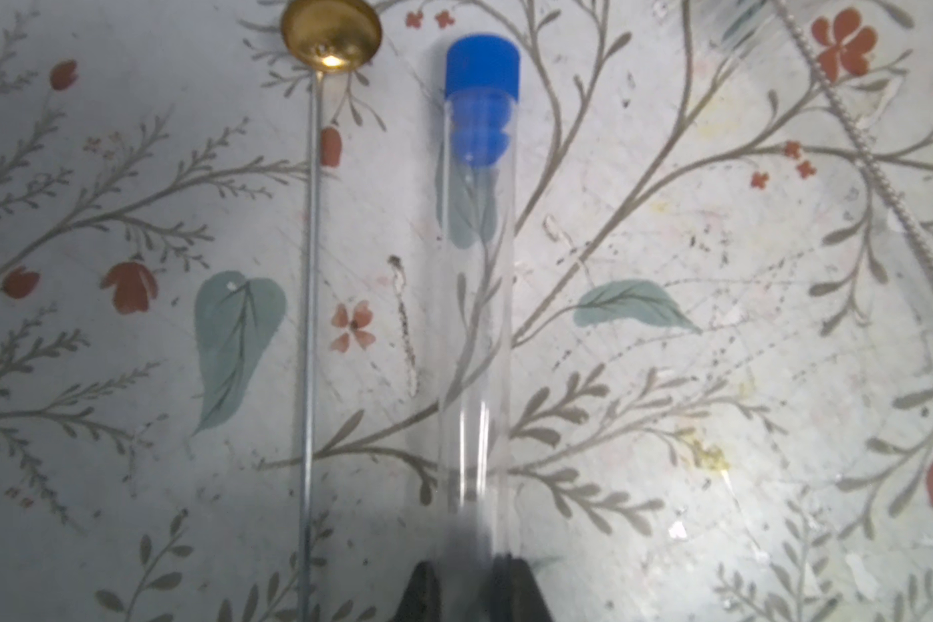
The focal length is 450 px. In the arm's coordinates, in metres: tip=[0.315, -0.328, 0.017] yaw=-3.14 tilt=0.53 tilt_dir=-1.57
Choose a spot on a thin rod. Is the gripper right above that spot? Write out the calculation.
Thin rod: pixel (315, 88)
Spot straight below the gripper: (465, 585)
Error right in the image ≈ -0.033 m
Error up in the image ≈ 0.101 m
Image right, in the arm's axes = (cos(yaw), sin(yaw)) = (cos(-3.14), sin(-3.14)) = (-1.000, -0.002)
Image up, in the arm's axes = (-sin(yaw), cos(yaw)) = (0.002, -1.000)
Move = error right × image right + error up × image up = -0.033 × (-1.000, -0.002) + 0.101 × (0.002, -1.000) = (0.033, -0.101) m
Goal = tip + move = (0.315, -0.328) + (0.033, -0.101) = (0.348, -0.429) m
Distance to move = √(0.033² + (-0.101)²) = 0.106 m
Lined up (within 0.02 m)? 0.106 ≥ 0.02, so no
